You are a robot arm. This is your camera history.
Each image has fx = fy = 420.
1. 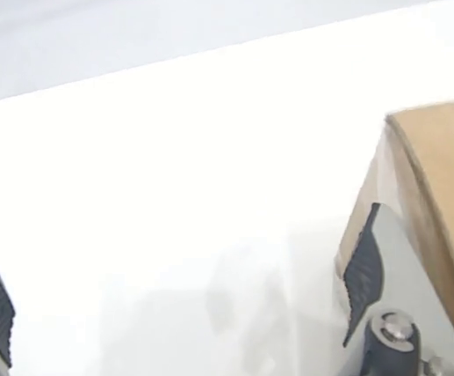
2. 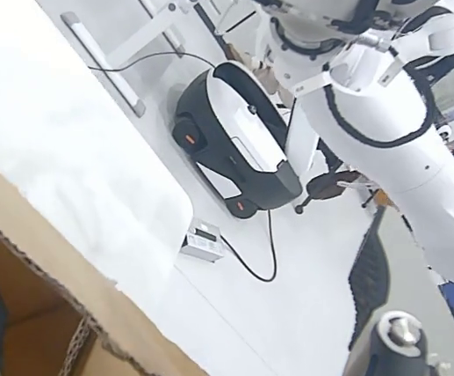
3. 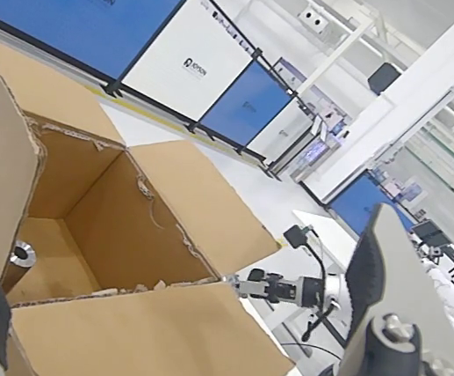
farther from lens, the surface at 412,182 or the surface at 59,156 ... surface at 412,182
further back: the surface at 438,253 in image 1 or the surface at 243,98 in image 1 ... surface at 243,98 in image 1
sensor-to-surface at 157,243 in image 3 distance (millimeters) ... 540
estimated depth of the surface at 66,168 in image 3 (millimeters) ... 536
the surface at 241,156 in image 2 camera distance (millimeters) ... 1809
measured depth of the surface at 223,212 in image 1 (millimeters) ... 300
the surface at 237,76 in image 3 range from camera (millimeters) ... 4426
